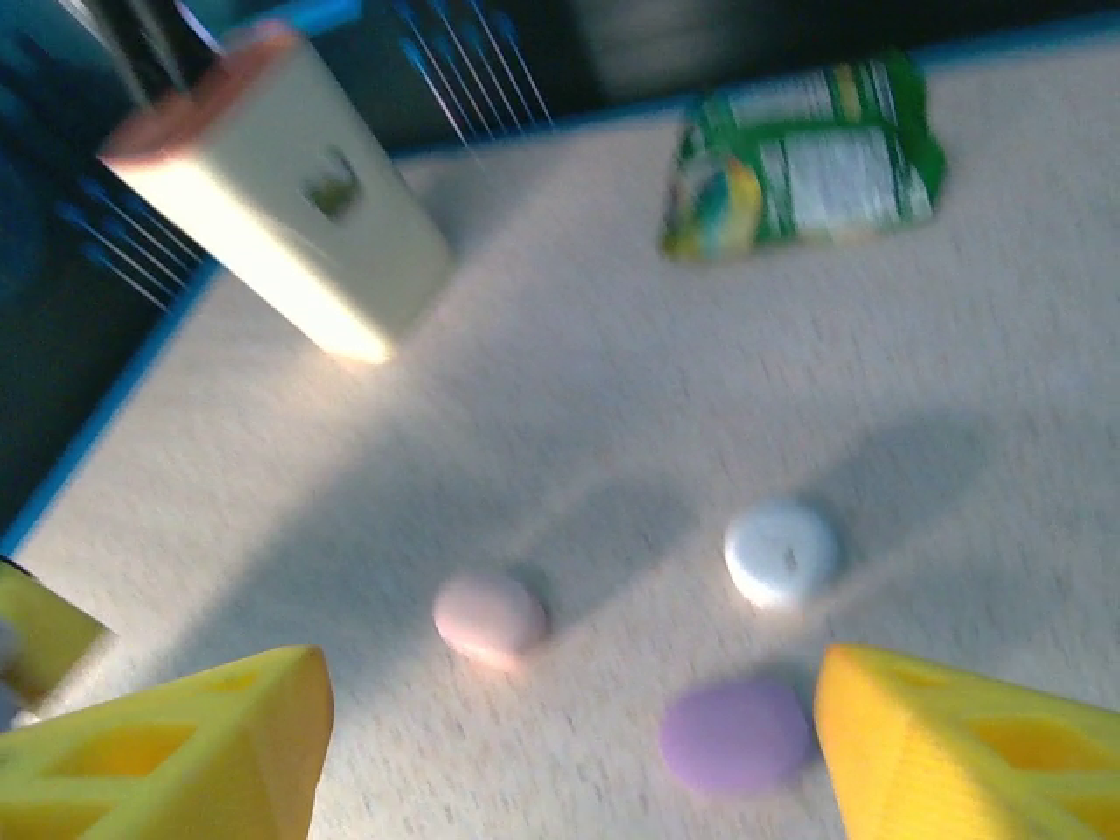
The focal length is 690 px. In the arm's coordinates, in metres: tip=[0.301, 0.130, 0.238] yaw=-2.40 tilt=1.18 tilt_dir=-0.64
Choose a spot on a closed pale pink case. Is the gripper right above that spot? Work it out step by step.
Closed pale pink case: pixel (490, 616)
Spot straight below the gripper: below the picture
Gap right in the picture: about -0.130 m
Gap up in the picture: about 0.108 m
Picture right, in the arm's axes = (cos(yaw), sin(yaw)) = (cos(-2.40), sin(-2.40)) = (-0.737, -0.675)
Picture up, in the arm's axes = (-sin(yaw), cos(yaw)) = (0.675, -0.737)
Move = gap right * picture right + gap up * picture up = -0.130 * (-0.737, -0.675) + 0.108 * (0.675, -0.737) = (0.169, 0.008) m
Target = tip + move = (0.301, 0.130) + (0.169, 0.008) = (0.470, 0.138) m
Length of the move = sqrt(0.169^2 + 0.008^2) = 0.169 m
Lined up (within 0.02 m)? 0.169 >= 0.02, so no
